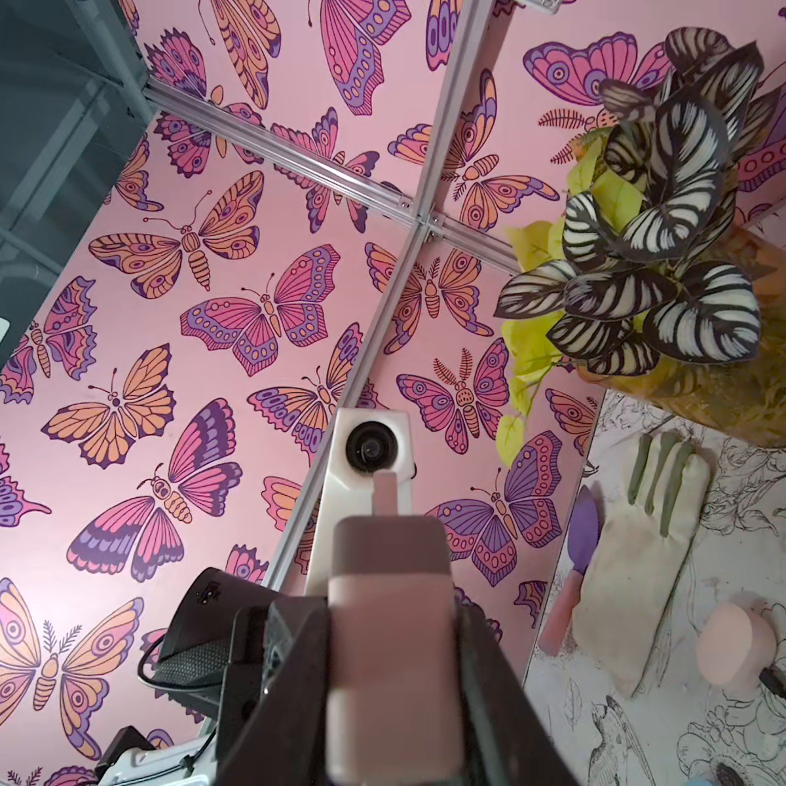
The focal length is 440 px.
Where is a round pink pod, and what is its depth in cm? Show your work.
Location: (738, 636)
Opposite edges: (714, 684), (755, 614)
Size in the image = √((755 − 714)² + (684 − 614)²) = 81 px
True size ≈ 5.8 cm
Distance = focal length × true size ÷ size in the image = 440 × 5.8 ÷ 81 = 31.5 cm
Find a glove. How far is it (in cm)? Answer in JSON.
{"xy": [663, 473], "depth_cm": 48.4}
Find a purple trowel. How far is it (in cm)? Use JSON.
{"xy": [585, 522], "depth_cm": 60.2}
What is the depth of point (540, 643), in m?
0.565
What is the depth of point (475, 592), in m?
0.730
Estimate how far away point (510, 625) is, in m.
0.726
